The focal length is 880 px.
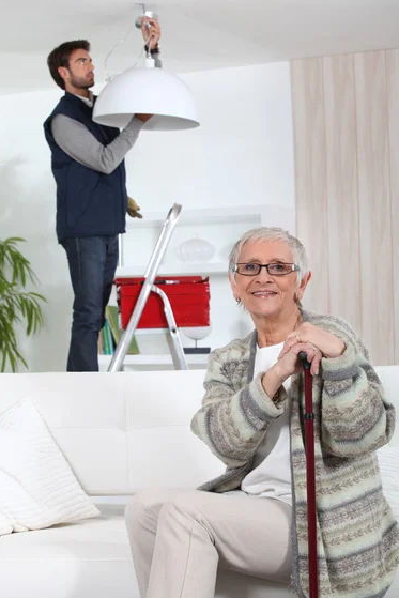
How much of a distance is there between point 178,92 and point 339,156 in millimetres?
2156

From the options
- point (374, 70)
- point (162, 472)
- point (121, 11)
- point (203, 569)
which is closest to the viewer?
point (203, 569)

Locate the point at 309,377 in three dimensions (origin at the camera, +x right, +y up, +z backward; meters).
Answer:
(0.21, -0.15, -1.69)

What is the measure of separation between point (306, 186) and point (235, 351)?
147 inches

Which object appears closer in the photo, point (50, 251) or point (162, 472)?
point (162, 472)

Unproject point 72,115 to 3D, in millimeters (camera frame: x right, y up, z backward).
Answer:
(-564, 816, -3893)

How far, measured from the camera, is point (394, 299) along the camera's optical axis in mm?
5508

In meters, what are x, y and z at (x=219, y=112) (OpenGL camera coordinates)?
(0.13, 1.23, -5.80)

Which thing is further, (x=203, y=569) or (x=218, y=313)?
(x=218, y=313)

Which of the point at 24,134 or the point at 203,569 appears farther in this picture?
the point at 24,134

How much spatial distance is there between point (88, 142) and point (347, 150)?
2.25 meters

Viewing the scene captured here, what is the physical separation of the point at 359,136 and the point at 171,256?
4.71ft

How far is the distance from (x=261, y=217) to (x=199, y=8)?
4.28 feet

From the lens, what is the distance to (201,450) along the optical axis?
8.50 feet

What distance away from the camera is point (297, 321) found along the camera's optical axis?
2060 mm

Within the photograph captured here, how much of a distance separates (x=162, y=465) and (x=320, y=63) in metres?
3.70

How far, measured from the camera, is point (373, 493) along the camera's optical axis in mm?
1817

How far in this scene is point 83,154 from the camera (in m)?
3.87

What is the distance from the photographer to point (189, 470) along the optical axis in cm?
258

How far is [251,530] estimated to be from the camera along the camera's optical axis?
1.80 metres

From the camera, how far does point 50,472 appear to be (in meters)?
2.55

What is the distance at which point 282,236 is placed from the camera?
6.67 feet

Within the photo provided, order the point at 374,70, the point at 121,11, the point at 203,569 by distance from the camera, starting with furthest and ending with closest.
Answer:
the point at 374,70 > the point at 121,11 > the point at 203,569
